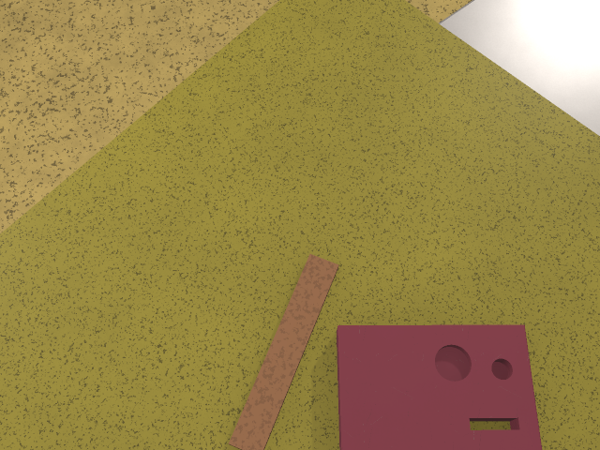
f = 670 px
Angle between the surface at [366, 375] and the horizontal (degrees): 0
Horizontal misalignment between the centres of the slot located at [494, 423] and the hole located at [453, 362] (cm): 3.4
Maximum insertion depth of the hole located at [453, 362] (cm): 0.5
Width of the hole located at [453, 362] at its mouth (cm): 1.8
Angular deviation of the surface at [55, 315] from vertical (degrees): 90
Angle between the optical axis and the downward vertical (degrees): 23
